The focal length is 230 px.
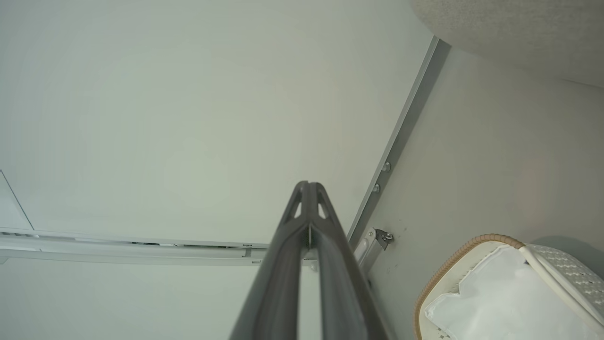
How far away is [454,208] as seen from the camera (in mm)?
578

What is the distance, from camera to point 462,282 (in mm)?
415

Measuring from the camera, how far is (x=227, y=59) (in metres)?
0.58

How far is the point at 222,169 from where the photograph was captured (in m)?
0.74

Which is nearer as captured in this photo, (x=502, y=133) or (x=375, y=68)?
(x=502, y=133)

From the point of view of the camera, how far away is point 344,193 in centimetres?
86.1

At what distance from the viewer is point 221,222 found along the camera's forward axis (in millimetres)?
861

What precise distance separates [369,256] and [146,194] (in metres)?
0.84

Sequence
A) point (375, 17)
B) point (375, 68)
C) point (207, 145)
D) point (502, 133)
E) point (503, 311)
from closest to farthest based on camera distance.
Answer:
point (503, 311)
point (502, 133)
point (375, 17)
point (375, 68)
point (207, 145)

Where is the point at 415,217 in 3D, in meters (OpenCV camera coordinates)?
(0.351, 0.149, 0.713)

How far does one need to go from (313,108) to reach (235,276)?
602 millimetres

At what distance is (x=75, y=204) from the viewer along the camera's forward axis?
722mm

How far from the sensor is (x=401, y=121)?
0.73 m

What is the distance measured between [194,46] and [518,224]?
2.615 feet

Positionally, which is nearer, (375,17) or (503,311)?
(503,311)

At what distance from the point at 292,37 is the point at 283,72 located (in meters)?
0.08

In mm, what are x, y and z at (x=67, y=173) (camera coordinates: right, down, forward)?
(-696, 9, 662)

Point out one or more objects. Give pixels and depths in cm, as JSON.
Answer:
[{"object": "basket", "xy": [453, 265], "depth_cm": 40.4}]
